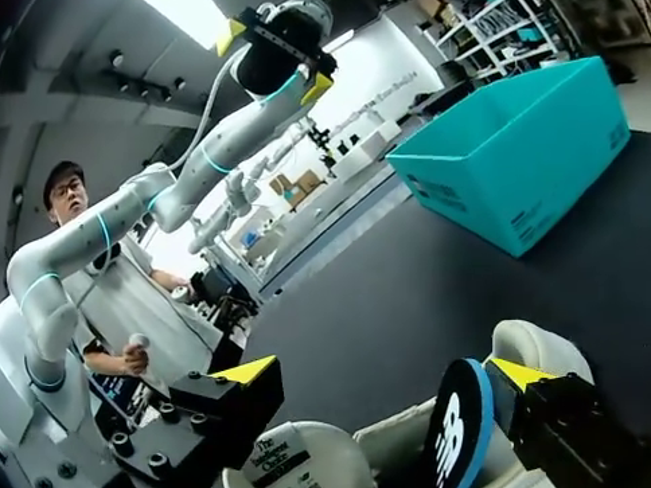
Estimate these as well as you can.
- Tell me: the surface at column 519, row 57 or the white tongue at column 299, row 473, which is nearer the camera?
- the white tongue at column 299, row 473
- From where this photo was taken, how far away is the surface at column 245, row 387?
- The depth is 8.2 centimetres.
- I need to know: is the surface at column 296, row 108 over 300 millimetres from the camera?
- yes
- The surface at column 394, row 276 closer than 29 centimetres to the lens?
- no
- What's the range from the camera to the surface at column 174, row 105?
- Close to 317.4 centimetres.
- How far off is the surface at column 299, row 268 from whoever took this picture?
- The depth is 124.6 centimetres.
